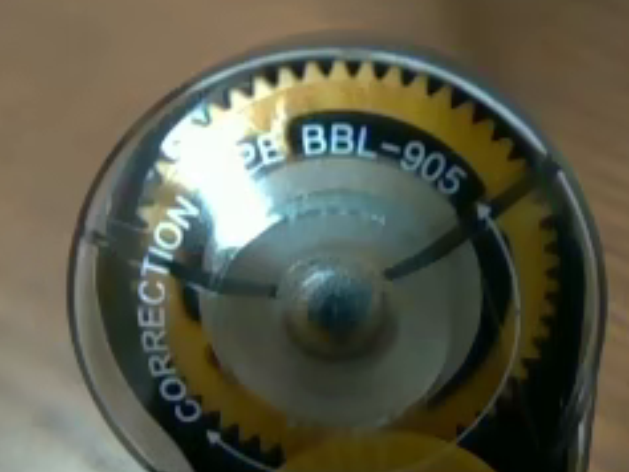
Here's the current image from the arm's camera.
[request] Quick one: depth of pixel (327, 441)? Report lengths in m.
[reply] 0.080 m.
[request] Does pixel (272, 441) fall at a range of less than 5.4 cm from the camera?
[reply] No.
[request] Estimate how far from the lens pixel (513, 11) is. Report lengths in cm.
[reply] 23.1 cm.
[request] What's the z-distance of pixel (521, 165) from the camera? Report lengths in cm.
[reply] 8.1 cm.
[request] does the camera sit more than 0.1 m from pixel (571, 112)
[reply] Yes.
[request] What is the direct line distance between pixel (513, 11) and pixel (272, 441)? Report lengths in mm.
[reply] 180 mm.
